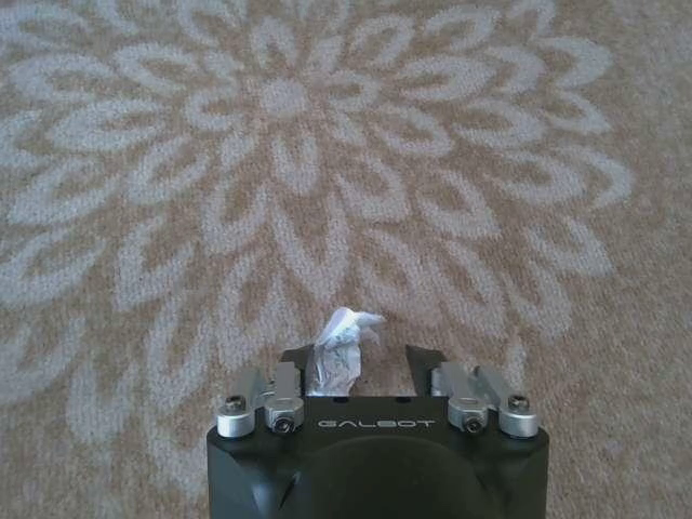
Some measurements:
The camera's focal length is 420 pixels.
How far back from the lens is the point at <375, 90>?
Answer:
27.7 centimetres
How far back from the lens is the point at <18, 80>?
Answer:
26.1 centimetres
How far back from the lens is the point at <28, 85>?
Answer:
26.0 centimetres
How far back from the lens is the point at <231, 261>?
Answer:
23.8 centimetres
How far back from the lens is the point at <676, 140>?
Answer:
28.3 centimetres
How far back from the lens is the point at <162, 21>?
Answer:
28.0 centimetres
